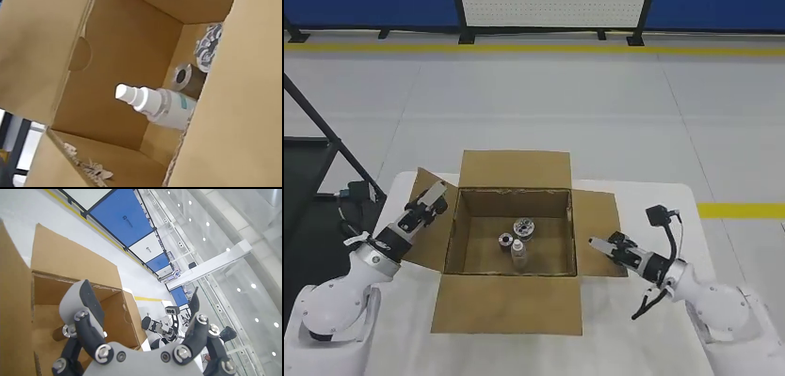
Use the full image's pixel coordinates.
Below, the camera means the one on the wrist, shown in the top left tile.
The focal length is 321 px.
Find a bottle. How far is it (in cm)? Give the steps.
Pixel: (154, 100)
Endpoints: (149, 120), (158, 88)
Apparent size = √((158 − 149)² + (120 − 88)²) = 33 px
Real size ≈ 3.4 cm
Distance = focal length × real size ÷ apparent size = 321 × 3.4 ÷ 33 = 33.1 cm
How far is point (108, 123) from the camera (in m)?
0.48
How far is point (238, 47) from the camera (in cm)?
18.0
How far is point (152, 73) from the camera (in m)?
0.50
